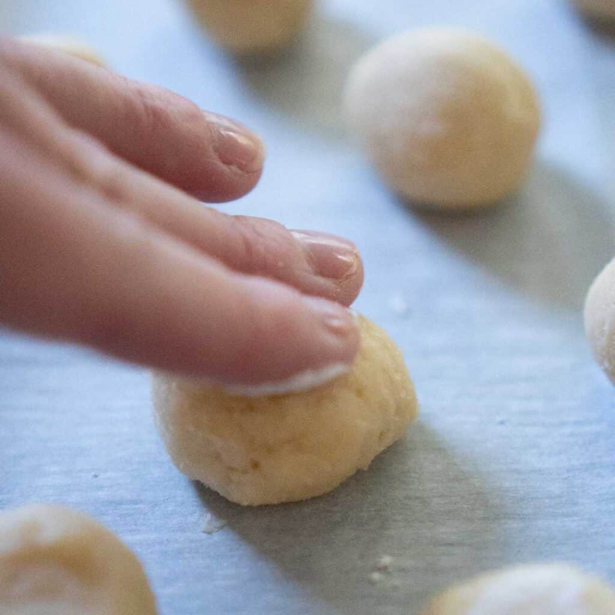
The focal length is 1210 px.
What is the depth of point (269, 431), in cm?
18.6
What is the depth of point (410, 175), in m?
0.243
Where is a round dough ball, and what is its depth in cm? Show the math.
Pixel: (287, 427)
Edge pixels: (170, 453), (415, 400)
Size in pixels = sqrt((415 - 170)^2 + (453 - 400)^2) = 251 px
Actual size: about 3.9 cm
Distance from the camera = focal length * actual size / size in pixels = 1210 * 3.9 / 251 = 18.8 cm
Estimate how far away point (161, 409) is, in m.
0.191
